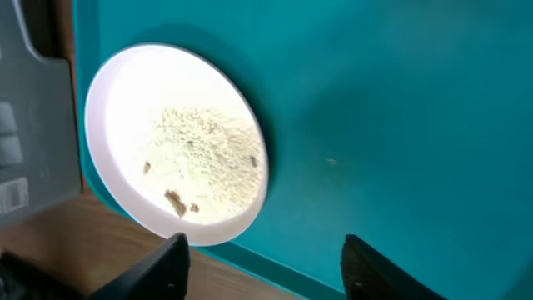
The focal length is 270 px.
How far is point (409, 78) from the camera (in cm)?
18.0
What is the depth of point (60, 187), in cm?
30.5
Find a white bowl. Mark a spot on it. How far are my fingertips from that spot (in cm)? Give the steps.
Where the fingertips would meet: at (263, 248), depth ≈ 9.5 cm
White bowl: at (152, 71), depth ≈ 22.9 cm
Ahead = object depth − fingertip depth = 22.9 − 9.5 = 13.4 cm
Right of the fingertips ≈ -9.5 cm
Down from the fingertips ≈ -10.1 cm
Total distance = √(ahead² + right² + down²) = √(13.4² + (-9.5)² + (-10.1)²) = 19.3 cm
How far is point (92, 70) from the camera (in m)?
0.257
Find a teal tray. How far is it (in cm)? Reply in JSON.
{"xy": [384, 83], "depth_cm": 18.7}
